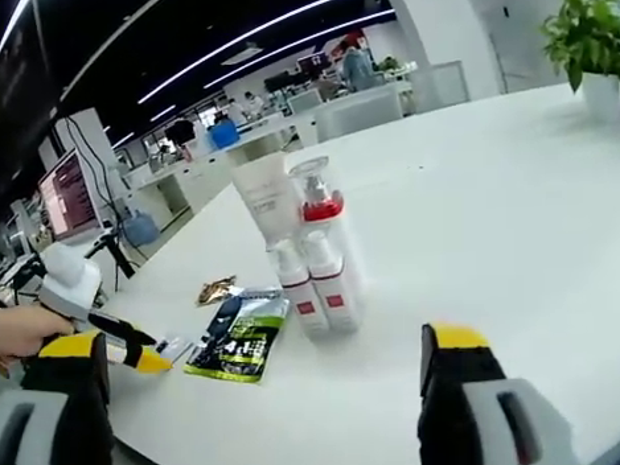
the point at <189, 311> vs the point at <331, 136>, which is further away
point at <331, 136>
What's the z-distance of the point at <276, 262> from the camera? Measure in centimeters. Digits only.
24.3
I need to know which of the point at <99, 239> and the point at <269, 71> is farther from the camera.
point at <269, 71>
Is the point at <226, 74> located more distant from the camera compared to the point at <224, 227>? Answer yes or no.
yes
Please determine how far apart the point at <331, 136> and the point at <276, 262> are. Measure in centimeters. Digits only.
116.5
How long would a straight line from the point at <224, 227> to the point at <99, 239> be? Measure in centimeters. Digits only.
32.5
